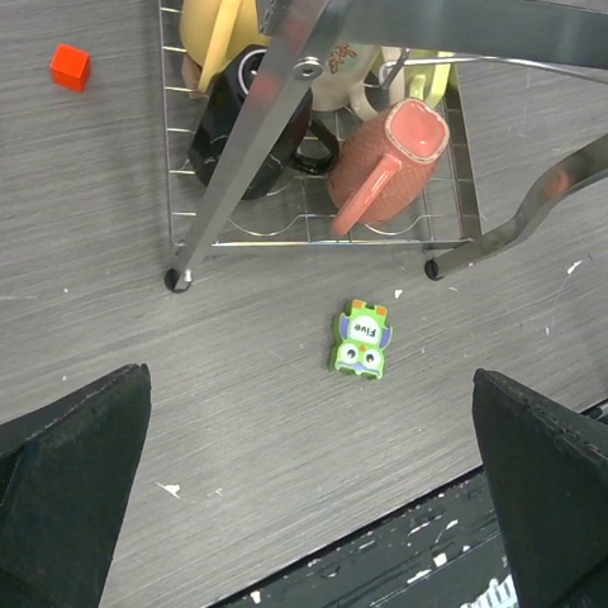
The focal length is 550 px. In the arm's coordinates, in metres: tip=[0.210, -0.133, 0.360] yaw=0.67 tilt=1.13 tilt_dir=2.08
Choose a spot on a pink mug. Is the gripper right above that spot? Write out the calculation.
Pink mug: at (388, 158)
Spot straight below the gripper: (187, 416)
Error right in the picture ≈ 0.125 m
Error up in the picture ≈ 0.188 m
Picture right, in the arm's axes = (cos(yaw), sin(yaw)) = (cos(0.67), sin(0.67)) = (0.784, 0.621)
Picture up, in the arm's axes = (-sin(yaw), cos(yaw)) = (-0.621, 0.784)
Move = error right · picture right + error up · picture up = 0.125 · (0.784, 0.621) + 0.188 · (-0.621, 0.784) = (-0.019, 0.225) m
Target = tip + move = (0.210, -0.133) + (-0.019, 0.225) = (0.191, 0.092) m
Distance to move = √((-0.019)² + 0.225²) = 0.226 m
Lined up (within 0.02 m)? 0.226 ≥ 0.02, so no
